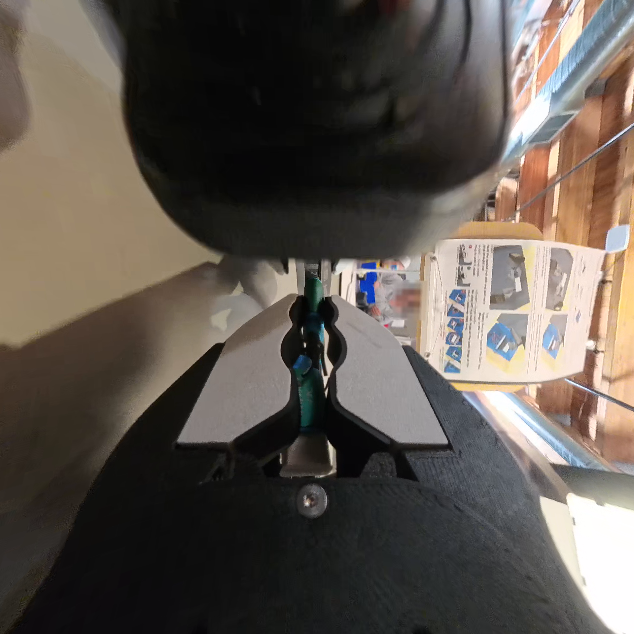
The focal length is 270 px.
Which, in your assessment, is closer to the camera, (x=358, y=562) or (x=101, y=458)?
(x=358, y=562)

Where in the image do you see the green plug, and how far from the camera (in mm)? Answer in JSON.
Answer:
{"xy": [312, 292], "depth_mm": 129}

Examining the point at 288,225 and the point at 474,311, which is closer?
the point at 288,225

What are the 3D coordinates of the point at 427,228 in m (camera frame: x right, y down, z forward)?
(0.020, -0.016, 0.047)

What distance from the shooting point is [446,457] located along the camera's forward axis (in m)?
0.06

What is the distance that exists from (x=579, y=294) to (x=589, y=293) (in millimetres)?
58

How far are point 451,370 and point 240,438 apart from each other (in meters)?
0.56

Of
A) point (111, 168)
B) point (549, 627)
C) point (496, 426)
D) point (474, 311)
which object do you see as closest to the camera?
point (549, 627)

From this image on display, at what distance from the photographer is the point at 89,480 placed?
0.09 meters

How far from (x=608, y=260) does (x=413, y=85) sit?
4.42m

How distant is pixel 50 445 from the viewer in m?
0.08

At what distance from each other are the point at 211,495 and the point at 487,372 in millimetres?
613

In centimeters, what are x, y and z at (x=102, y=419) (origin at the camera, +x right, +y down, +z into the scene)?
(-7.3, 3.5, 9.0)

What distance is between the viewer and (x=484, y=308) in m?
0.53

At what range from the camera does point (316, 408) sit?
102 millimetres

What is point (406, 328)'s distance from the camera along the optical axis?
188.2 centimetres

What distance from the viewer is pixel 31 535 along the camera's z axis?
0.07 metres

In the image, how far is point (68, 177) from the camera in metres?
0.08
